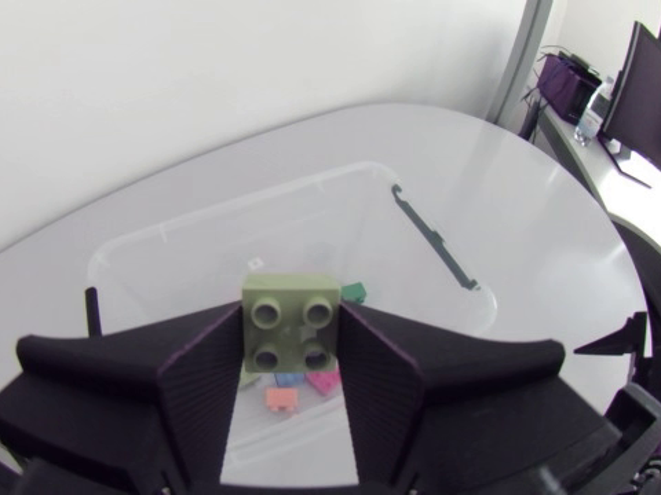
1. For my depth test, please say which of the brick at (x=291, y=327) and point (x=210, y=176) is the farther object. Return JSON.
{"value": "point (x=210, y=176)"}
2. The container at (x=179, y=237) — depth in cm? Return JSON.
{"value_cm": 23.4}
3. Of the two, point (x=260, y=476) and point (x=360, y=330), which one is farther back? Return JSON.
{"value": "point (x=260, y=476)"}
4. At what distance from the camera does point (x=214, y=106) appear in cm? Return JSON.
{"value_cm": 48.5}
5. which one is more distant point (x=72, y=222) or point (x=439, y=74)
Return JSON.
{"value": "point (x=439, y=74)"}
6. Is point (x=232, y=37) in excess of 98 centimeters from the lens? Return JSON.
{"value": false}
